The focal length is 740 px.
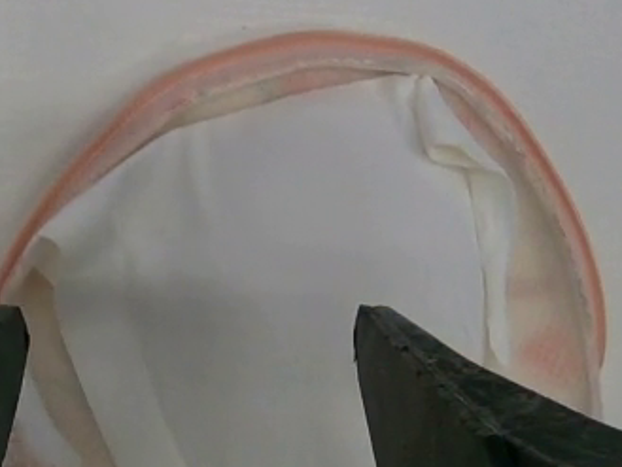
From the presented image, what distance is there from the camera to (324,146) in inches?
8.91

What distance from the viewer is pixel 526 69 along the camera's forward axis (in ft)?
0.834

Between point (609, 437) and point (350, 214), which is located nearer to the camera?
point (609, 437)

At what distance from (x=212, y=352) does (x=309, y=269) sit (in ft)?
0.127

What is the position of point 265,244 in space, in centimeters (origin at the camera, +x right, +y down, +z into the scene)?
(-1.4, 0.3, 22.1)

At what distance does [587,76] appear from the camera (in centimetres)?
26.4

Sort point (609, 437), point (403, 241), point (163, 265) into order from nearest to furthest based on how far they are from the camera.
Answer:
point (609, 437) < point (163, 265) < point (403, 241)

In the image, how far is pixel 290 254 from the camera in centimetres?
22.5

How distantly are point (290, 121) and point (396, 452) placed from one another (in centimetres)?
12.1

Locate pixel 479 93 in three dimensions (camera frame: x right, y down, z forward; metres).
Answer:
(0.054, -0.045, 0.247)

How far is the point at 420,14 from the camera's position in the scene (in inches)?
9.35

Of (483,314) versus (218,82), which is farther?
(483,314)

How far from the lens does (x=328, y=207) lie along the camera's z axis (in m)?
0.228

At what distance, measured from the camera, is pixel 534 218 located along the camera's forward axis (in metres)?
0.259

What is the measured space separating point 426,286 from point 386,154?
45 millimetres

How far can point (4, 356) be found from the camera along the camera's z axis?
13.4 centimetres

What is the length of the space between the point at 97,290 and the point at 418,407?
0.388ft

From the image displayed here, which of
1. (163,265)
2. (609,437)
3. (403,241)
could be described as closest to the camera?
(609,437)

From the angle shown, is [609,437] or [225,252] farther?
[225,252]

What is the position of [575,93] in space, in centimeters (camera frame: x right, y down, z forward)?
(8.8, -4.7, 26.2)

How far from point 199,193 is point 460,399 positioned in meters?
0.131

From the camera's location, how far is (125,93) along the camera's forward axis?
0.202 metres

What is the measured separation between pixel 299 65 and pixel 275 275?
0.206 feet
